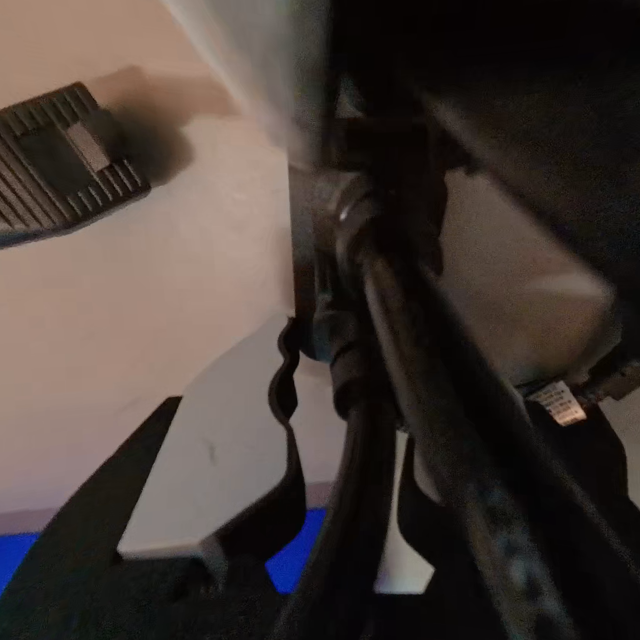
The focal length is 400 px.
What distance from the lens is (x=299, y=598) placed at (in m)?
0.048

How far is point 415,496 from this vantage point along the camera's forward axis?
0.220 feet

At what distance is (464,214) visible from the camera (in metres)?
0.133

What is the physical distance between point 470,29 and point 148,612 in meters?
0.082

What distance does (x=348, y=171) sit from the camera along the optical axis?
9.5 cm

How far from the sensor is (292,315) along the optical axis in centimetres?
15.8

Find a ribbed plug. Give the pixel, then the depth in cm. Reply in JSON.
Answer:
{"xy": [28, 170], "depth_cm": 10.4}

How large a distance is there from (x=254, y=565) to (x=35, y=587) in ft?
0.101

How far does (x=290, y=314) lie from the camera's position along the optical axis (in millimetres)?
158

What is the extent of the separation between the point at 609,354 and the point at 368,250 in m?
0.118

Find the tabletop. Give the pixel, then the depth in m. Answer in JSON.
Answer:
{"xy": [34, 318], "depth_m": 0.169}

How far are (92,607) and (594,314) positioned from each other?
0.557ft

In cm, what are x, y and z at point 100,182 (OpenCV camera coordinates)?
(-5.6, -3.5, 11.2)

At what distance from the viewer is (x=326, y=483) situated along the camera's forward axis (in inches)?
8.07

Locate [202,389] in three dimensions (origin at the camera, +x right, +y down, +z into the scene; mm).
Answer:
(-27, 17, 96)

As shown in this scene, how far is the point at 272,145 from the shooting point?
127 millimetres

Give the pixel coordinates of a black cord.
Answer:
(355, 446)
